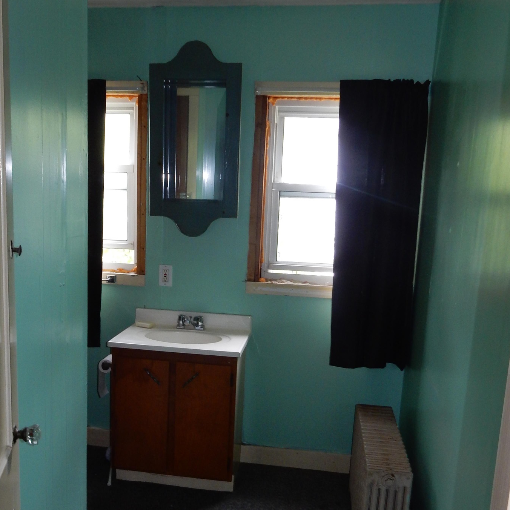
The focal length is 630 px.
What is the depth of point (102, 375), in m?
3.133
